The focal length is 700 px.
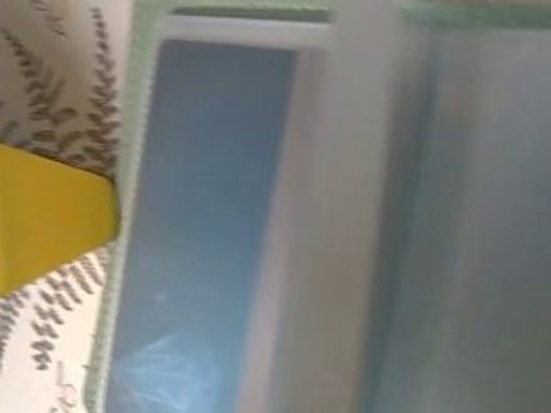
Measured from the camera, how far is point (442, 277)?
0.111 metres

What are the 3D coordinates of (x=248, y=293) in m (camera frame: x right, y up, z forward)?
(-0.005, -0.016, 0.132)

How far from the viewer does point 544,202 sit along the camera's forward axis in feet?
0.331

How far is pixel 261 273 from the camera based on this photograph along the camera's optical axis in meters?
0.130

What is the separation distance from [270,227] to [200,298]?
2.3 cm

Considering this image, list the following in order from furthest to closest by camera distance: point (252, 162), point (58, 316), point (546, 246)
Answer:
point (58, 316), point (252, 162), point (546, 246)

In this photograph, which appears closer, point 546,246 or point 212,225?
point 546,246

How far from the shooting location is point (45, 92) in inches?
7.40

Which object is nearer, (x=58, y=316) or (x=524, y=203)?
(x=524, y=203)

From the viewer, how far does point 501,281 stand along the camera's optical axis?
0.105 meters

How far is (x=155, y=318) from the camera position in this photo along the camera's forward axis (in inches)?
5.82

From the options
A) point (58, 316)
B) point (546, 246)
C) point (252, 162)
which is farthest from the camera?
point (58, 316)

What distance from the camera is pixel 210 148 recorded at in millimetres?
139

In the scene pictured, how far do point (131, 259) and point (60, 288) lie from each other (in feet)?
0.151

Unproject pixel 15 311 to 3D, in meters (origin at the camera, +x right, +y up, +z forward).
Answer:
(-0.077, -0.031, 0.201)

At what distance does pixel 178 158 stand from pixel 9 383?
10.6 centimetres

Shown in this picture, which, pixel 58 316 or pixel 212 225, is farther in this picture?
pixel 58 316

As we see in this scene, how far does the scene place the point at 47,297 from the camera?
0.629 feet

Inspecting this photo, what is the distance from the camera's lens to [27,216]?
146mm

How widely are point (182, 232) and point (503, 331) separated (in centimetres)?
6.6

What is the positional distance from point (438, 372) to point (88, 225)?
8.7cm

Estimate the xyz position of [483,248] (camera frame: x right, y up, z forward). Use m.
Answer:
(0.031, -0.006, 0.107)

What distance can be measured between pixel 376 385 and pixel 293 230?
0.030 meters
